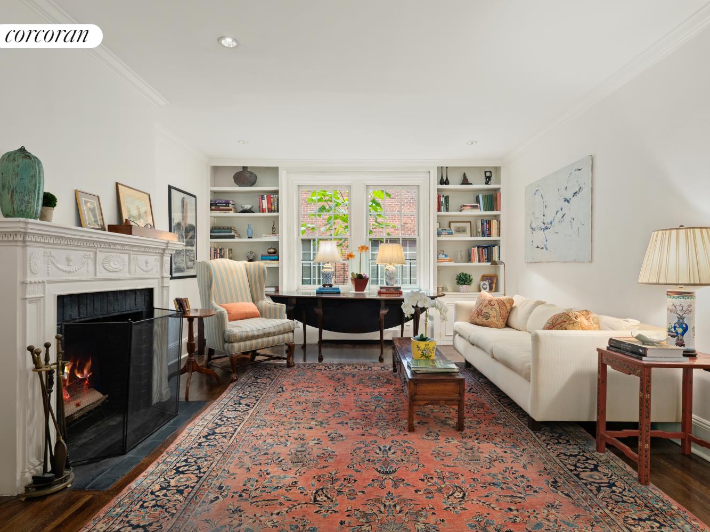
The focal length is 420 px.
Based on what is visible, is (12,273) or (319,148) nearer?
(12,273)

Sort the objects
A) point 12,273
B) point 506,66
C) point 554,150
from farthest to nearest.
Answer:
point 554,150 > point 506,66 > point 12,273

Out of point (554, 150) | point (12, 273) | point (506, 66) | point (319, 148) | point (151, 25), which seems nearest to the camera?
point (12, 273)

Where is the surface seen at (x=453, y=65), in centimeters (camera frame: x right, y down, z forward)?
(69, -140, 291)

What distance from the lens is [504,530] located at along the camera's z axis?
162cm

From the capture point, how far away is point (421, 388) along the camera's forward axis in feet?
8.60

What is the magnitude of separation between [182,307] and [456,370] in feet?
7.45

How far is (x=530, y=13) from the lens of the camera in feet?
7.51

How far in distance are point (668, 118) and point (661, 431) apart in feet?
6.11

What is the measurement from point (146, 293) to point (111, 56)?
5.23 ft

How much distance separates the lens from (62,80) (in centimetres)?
244

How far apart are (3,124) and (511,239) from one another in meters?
4.94

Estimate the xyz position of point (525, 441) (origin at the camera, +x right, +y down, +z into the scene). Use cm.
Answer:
(100, 103, 245)

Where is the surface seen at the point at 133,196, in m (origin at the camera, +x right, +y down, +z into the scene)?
(-1.64, -0.52, 3.17)

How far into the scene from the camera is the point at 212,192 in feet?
19.1

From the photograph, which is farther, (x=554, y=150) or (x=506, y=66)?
(x=554, y=150)

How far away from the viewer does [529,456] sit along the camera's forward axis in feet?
7.39

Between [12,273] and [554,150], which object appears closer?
[12,273]

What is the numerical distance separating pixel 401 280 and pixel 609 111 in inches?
128

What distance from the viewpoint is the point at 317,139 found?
470cm

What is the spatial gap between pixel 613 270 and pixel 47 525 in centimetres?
361

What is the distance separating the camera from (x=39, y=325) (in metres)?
2.04

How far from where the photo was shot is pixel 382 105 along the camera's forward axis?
3.65 metres
